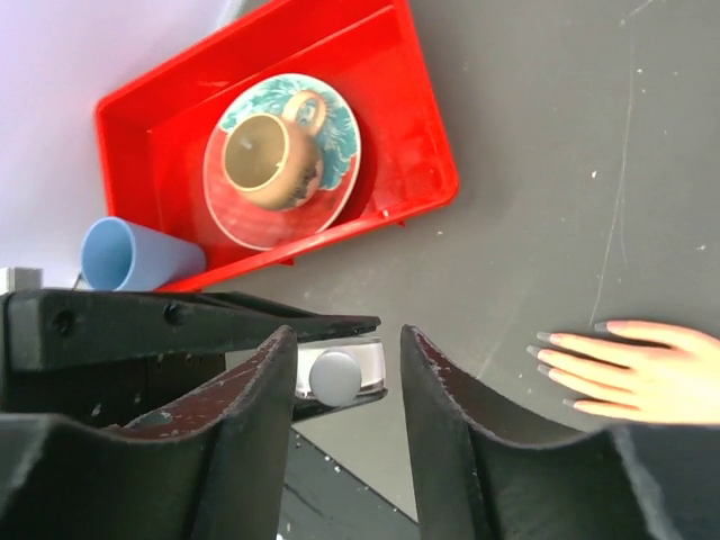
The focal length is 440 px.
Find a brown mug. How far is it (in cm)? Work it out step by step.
Pixel: (271, 152)
Edges: (224, 146), (321, 152)
Size in the image = sqrt((321 - 224)^2 + (152 - 146)^2) = 97 px
True size: about 10.4 cm
Distance = focal length * true size / size in the image = 440 * 10.4 / 97 = 47.2 cm
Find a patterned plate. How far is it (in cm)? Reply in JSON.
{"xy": [259, 230], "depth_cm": 54.3}
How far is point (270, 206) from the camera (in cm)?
47.7
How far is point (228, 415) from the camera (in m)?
0.076
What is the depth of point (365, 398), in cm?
17.4
